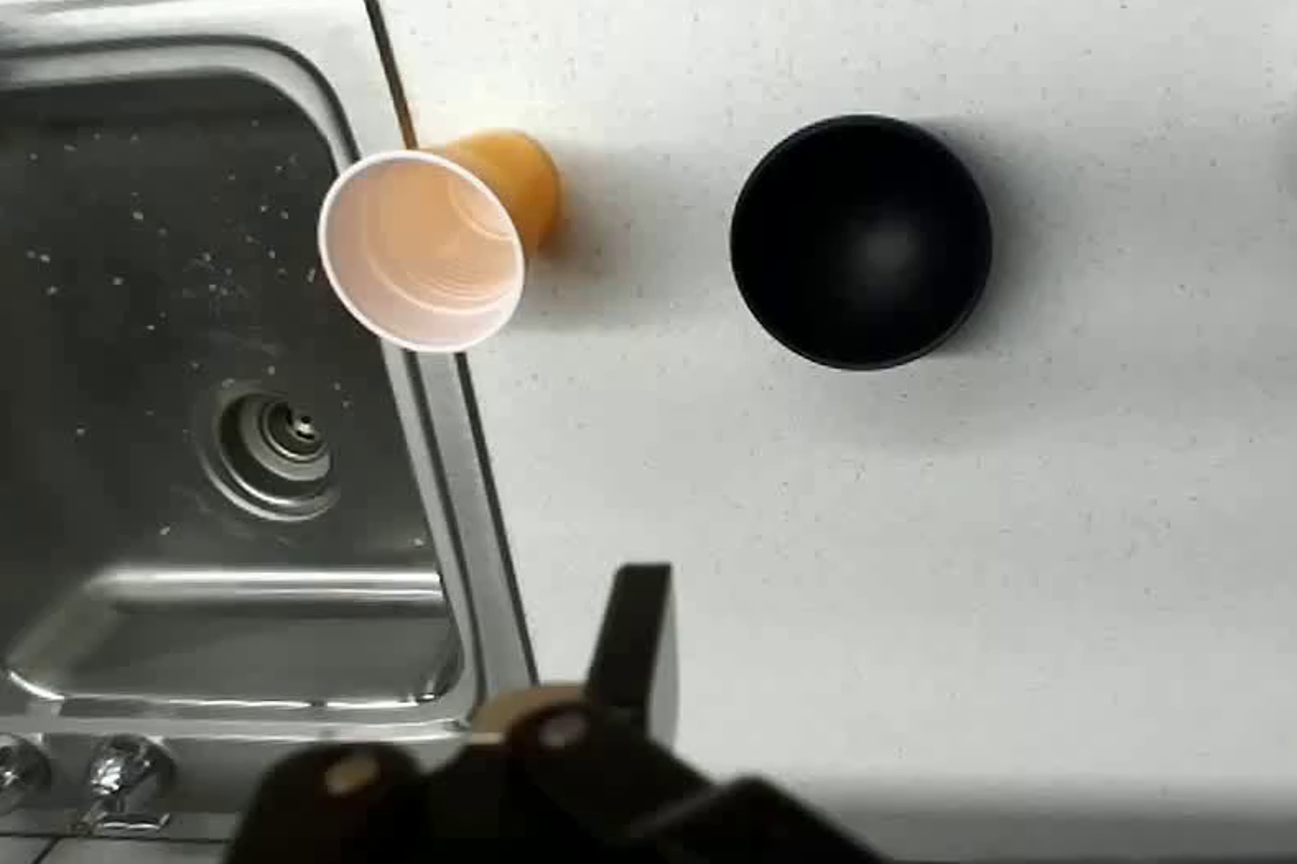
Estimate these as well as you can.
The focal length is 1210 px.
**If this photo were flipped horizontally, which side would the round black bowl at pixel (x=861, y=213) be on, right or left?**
Left

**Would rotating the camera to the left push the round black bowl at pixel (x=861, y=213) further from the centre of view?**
Yes

